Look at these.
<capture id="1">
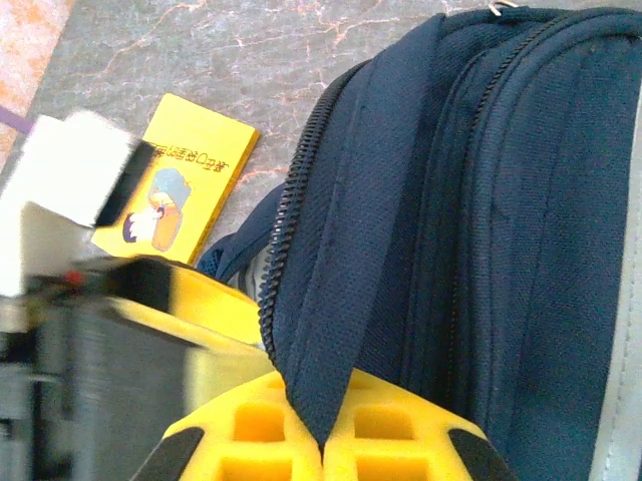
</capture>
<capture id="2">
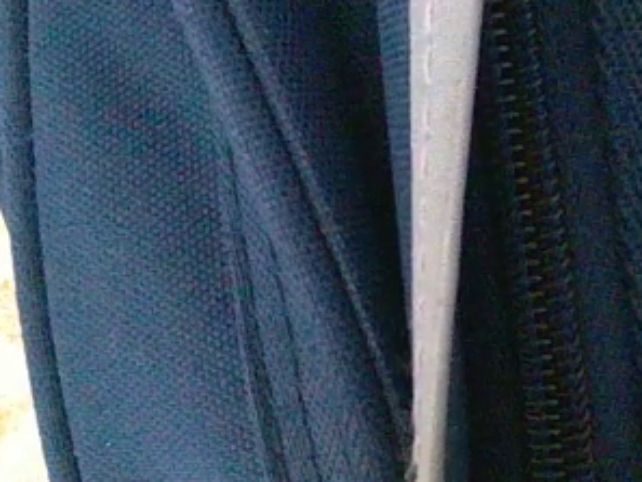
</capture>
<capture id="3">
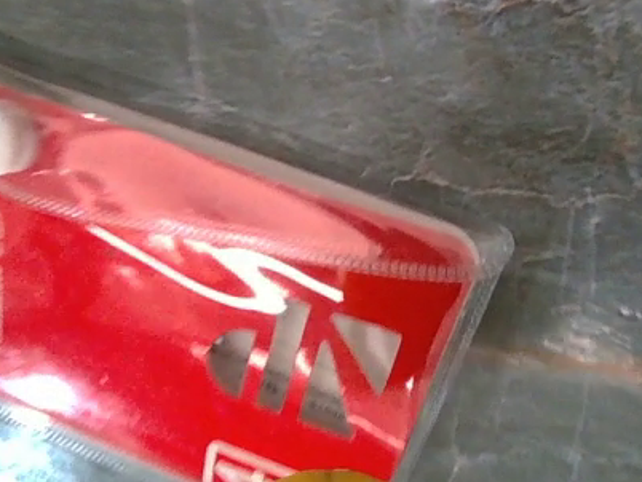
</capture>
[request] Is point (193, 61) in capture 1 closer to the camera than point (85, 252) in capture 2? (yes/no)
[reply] No
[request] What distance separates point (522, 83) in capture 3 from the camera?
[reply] 86 mm
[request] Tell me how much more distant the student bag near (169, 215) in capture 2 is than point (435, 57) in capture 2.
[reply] 58 mm
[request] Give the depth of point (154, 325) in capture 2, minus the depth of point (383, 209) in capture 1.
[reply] 51 mm
